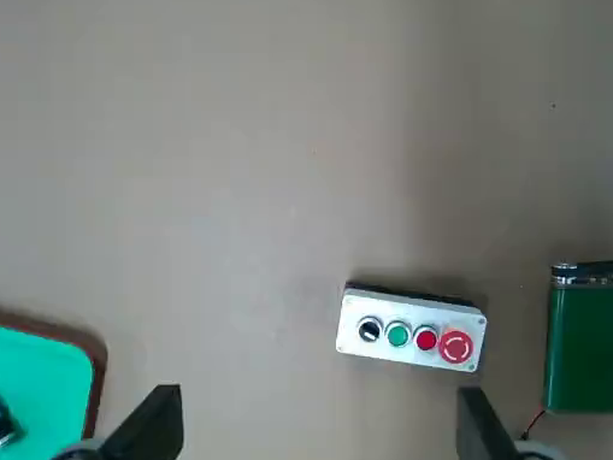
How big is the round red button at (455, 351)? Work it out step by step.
Actual size ~ 3.9 cm
Endpoints: (455, 330), (455, 364)
Size in the image = 364 - 330 = 34 px
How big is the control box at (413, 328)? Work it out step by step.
Actual size ~ 16.9 cm
Endpoints: (340, 318), (483, 339)
Size in the image = sqrt((483 - 340)**2 + (339 - 318)**2) = 145 px
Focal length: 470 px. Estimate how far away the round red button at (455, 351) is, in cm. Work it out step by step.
Distance from the camera = focal length * actual size / size in the image = 470 * 3.9 / 34 = 53.9 cm
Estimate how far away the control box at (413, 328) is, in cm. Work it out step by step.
Distance from the camera = focal length * actual size / size in the image = 470 * 16.9 / 145 = 54.8 cm
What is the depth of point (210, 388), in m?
0.63
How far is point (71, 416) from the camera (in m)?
0.63
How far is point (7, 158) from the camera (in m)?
0.59
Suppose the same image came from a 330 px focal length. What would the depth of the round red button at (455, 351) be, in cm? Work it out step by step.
Distance from the camera = focal length * actual size / size in the image = 330 * 3.9 / 34 = 37.9 cm
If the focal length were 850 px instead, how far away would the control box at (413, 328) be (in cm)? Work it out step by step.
Distance from the camera = focal length * actual size / size in the image = 850 * 16.9 / 145 = 99.1 cm
